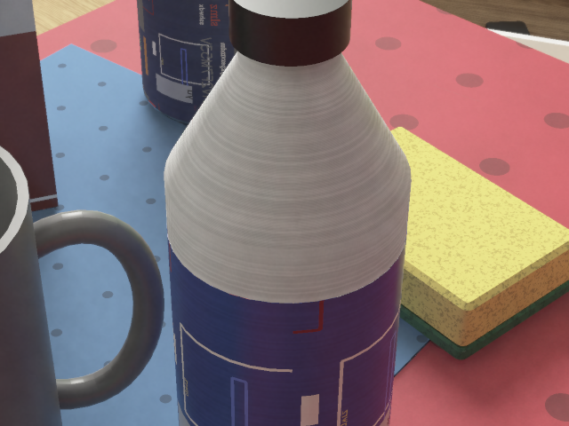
[request] Do you think point (x=428, y=314) or the mug near (x=26, y=311) is closer to the camera?
[reply] mug near (x=26, y=311)
[request] how far away is point (x=449, y=201) from the camera in this shot
(in meters) Leave out the unit.
[reply] 0.484
[request] How far do you reckon point (x=47, y=14) is from the mug near (x=26, y=311)? (in meters) Leave out the unit.
[reply] 2.318
[request] What is the distance between the camera and point (x=143, y=277)? (in meters) Leave out the unit.
[reply] 0.376
